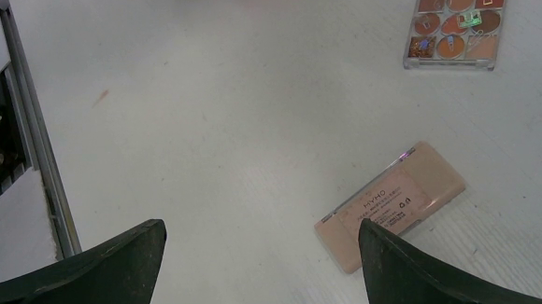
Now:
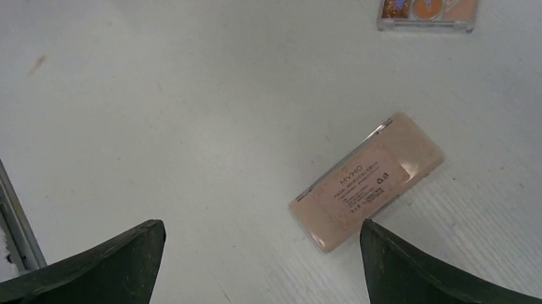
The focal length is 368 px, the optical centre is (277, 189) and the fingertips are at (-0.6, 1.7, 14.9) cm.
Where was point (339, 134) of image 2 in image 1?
[365, 162]
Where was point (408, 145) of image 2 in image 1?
[430, 172]
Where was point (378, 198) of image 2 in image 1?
[399, 222]
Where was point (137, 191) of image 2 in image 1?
[176, 209]
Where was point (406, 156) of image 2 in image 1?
[428, 182]
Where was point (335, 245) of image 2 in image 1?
[357, 267]
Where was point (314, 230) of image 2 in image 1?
[337, 251]
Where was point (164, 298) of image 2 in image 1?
out of view
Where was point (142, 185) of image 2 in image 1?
[181, 203]
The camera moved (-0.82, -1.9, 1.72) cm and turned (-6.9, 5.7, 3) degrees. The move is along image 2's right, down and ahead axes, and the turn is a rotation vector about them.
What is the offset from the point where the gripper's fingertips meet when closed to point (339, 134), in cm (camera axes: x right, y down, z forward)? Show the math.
Match in image 1: (365, 162)
Lens distortion: small
With the camera's turn undone = (365, 162) rotated by (6.9, -5.7, -3) degrees = (326, 114)
Disparity in y = 114 - 134 = -20 px
Pixels from centre = 114 - 189 = -75 px
Depth = (focal length * move down - pixels from centre * move ahead) / disparity = (368 * (-1.9) - (-75) * 1.72) / (-20) = (-699.2 - (-129)) / (-20) = -570.2 / (-20) = 28.5 cm
Right of the camera = (x - centre x) * depth / focal length = (339 - 277) * 28.5 / 368 = 4.8 cm
Down from the camera = (y - centre y) * depth / focal length = (134 - 189) * 28.5 / 368 = -4.3 cm
From the fingertips = (right, down, depth) - fingertips = (4.8, -4.3, 28.5) - (-0.6, 1.7, 14.9) = (5.4, -6.0, 13.6) cm
Between the fingers? no
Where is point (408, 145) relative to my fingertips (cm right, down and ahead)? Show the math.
Match in image 1: (430, 172)
Lens distortion: small
With the camera's turn undone = (430, 172) rotated by (6.9, -5.7, -3) degrees = (388, 122)
Disparity in y = 122 - 145 = -23 px
Pixels from centre = 122 - 189 = -67 px
Depth = (focal length * move down - pixels from centre * move ahead) / disparity = (368 * (-1.9) - (-67) * 1.72) / (-23) = (-699.2 - (-115.24)) / (-23) = -583.96 / (-23) = 25.4 cm
Right of the camera ~ 9.2 cm
Down from the camera ~ -3.1 cm
From the fingertips = (right, down, depth) - fingertips = (9.2, -3.1, 25.4) - (-0.6, 1.7, 14.9) = (9.8, -4.8, 10.5) cm
Between the fingers? no
